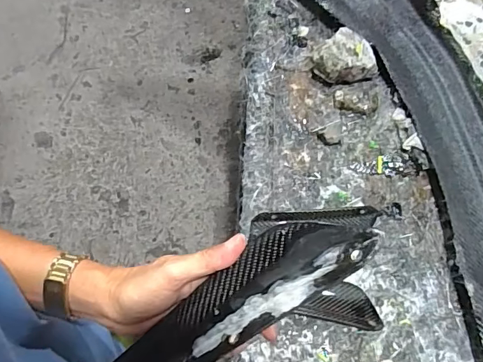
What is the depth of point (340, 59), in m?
0.64
